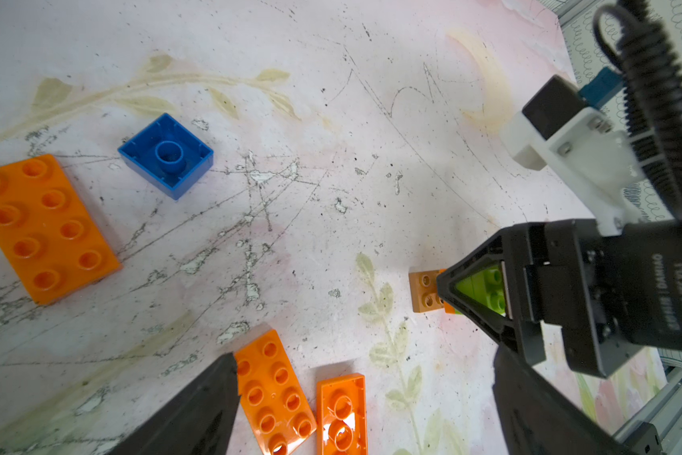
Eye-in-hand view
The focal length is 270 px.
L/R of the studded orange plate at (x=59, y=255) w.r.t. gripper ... Left.
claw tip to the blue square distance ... 16 cm.
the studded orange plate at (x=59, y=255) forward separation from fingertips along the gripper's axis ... 4 cm.
